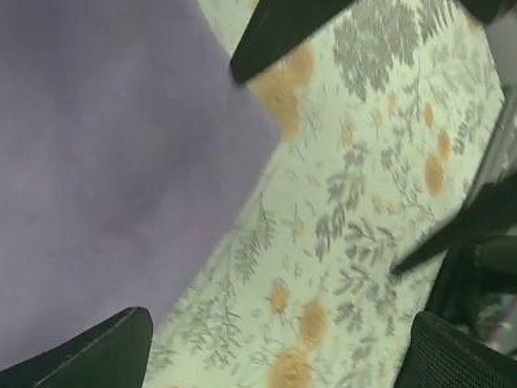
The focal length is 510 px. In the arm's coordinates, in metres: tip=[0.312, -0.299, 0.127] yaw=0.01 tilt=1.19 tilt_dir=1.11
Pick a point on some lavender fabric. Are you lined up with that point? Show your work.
Lavender fabric: pixel (74, 147)
Where the gripper would land if lowered straight down: (93, 315)
Offset right in the picture ≈ -0.013 m
Offset up in the picture ≈ 0.071 m
Picture right, in the arm's axes = (cos(yaw), sin(yaw)) = (cos(0.01), sin(0.01)) = (1.000, 0.010)
Picture up, in the arm's axes = (-sin(yaw), cos(yaw)) = (-0.010, 1.000)
Move = offset right * picture right + offset up * picture up = -0.013 * (1.000, 0.010) + 0.071 * (-0.010, 1.000) = (-0.014, 0.071) m
New position = tip + move = (0.312, -0.299) + (-0.014, 0.071) = (0.298, -0.228) m
Length of the move = sqrt((-0.014)^2 + 0.071^2) = 0.072 m
Lined up (within 0.02 m)? 0.072 >= 0.02, so no
